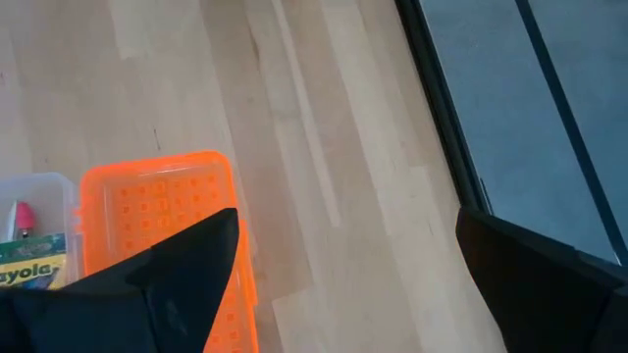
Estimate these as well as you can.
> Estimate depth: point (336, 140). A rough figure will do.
37 cm, roughly.
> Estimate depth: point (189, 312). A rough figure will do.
8 cm, roughly.
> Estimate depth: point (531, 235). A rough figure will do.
9 cm, roughly.
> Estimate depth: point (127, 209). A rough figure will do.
31 cm, roughly.
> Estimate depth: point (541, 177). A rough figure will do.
143 cm, roughly.
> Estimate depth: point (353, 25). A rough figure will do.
40 cm, roughly.
